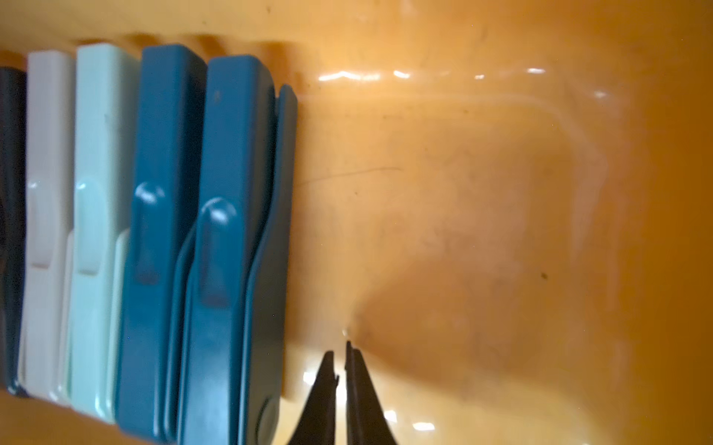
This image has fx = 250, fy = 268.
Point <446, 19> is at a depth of 83 mm.
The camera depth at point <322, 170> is 114 mm.
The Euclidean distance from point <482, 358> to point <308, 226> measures 90 mm.
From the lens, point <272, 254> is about 99 mm away.
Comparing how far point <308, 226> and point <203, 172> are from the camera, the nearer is point <203, 172>.
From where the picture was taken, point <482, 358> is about 102 mm away.
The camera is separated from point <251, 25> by 95 mm.
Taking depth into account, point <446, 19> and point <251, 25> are 71 mm apart.
